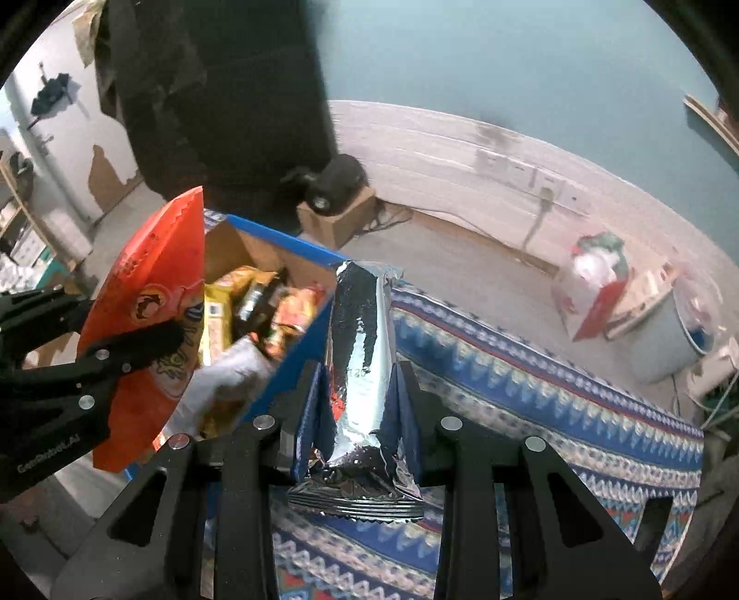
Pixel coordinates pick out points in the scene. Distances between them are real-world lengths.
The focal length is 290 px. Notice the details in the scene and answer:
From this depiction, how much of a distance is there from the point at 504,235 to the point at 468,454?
90.0 cm

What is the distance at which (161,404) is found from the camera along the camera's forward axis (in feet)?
0.397

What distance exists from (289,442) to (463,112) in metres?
0.792

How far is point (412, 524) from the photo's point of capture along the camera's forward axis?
0.715ft

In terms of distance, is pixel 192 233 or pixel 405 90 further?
pixel 405 90

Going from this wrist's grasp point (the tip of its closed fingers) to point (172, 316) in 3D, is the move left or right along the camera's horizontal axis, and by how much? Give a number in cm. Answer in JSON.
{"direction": "left", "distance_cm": 9.1}

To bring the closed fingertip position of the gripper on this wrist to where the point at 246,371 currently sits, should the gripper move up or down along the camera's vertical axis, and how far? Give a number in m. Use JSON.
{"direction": "down", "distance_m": 0.026}

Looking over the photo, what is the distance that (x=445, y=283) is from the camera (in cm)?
82.0

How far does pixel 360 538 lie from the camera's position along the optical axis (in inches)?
8.25

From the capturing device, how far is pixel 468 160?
0.694 meters

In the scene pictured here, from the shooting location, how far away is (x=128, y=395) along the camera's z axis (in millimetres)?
100

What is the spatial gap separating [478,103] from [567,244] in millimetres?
478

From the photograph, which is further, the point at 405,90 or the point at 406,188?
the point at 406,188

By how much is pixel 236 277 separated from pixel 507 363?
369 mm

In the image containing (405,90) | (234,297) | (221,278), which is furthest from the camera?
(405,90)

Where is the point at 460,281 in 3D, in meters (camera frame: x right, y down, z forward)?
(0.309, -0.054, 0.816)

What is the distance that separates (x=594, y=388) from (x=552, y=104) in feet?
1.992

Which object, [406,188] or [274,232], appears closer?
[274,232]

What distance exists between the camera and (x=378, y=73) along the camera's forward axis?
2.010 ft

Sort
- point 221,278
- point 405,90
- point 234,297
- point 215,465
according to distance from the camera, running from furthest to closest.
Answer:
point 405,90 → point 221,278 → point 234,297 → point 215,465

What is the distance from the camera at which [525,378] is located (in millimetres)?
277

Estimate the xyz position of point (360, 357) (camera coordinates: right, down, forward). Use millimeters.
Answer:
(1, 24, 117)

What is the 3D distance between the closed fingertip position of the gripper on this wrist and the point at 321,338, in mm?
127

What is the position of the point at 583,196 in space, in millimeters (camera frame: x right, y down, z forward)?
(593, -270, 536)

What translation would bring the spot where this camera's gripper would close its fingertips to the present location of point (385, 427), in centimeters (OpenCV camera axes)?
(0.9, 1.0, -3.3)

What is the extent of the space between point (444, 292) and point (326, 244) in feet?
1.370

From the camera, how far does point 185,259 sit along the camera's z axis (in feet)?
0.345
